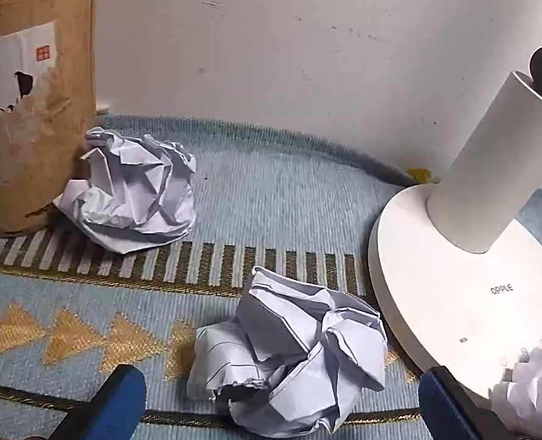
The distance of the surface at 508,388 from the surface at 264,281 is about 11.5 cm.
From where the picture was taken, the surface at 506,143 is about 15.7 cm away.
Seen from the camera, the surface at 475,30 lies at a depth of 18.4 cm.
The distance from the camera to the surface at 264,281 is 12.5 cm.
The surface at 200,349 sits 12.9 cm from the camera.
The estimated distance from the surface at 506,143 to the surface at 200,349 is 16.8 cm.
The distance from the surface at 72,72 to the surface at 179,262 is 10.2 cm.
